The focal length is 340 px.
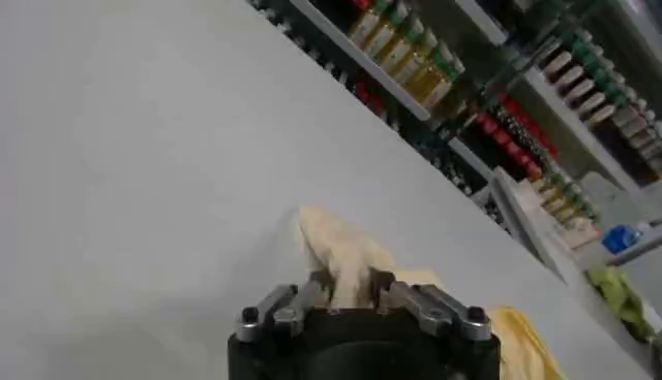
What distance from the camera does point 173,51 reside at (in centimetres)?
28.8

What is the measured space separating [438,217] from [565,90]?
3.924 ft

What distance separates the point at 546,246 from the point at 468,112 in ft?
1.763

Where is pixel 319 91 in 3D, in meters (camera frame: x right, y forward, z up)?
(-0.018, 0.465, 0.141)

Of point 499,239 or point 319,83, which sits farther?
point 499,239

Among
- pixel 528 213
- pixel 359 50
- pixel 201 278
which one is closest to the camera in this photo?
pixel 201 278

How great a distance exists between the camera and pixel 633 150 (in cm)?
140.6

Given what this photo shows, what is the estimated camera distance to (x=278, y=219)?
243mm

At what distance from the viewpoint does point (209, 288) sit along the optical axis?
0.568 feet

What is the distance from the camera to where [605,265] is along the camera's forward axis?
3.233 ft

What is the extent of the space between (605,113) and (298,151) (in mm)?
1496

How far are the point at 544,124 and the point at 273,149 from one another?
1.720m

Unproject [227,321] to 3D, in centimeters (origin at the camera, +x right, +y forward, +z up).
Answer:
(-5.2, 16.9, -6.3)

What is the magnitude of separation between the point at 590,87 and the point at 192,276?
5.173ft

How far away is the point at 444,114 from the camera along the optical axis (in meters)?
1.260

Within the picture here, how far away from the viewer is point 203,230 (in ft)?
0.634

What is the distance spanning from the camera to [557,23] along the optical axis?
103.5 centimetres

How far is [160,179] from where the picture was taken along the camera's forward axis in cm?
19.6

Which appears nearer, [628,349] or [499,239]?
[499,239]

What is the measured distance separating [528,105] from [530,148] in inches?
11.12

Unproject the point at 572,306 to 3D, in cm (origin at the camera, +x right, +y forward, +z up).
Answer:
(46.8, 65.9, -21.8)

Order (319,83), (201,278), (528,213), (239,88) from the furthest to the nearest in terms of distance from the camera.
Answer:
(528,213) > (319,83) > (239,88) > (201,278)

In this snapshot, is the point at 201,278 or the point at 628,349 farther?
the point at 628,349
